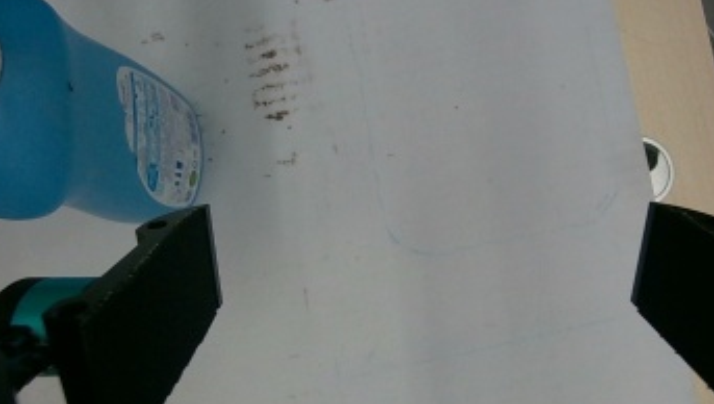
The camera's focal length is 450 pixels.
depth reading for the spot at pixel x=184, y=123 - 29 centimetres
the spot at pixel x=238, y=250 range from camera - 32 centimetres
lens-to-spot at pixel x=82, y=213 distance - 32 centimetres
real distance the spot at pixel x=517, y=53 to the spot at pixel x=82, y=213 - 33 centimetres
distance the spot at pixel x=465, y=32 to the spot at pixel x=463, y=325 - 21 centimetres
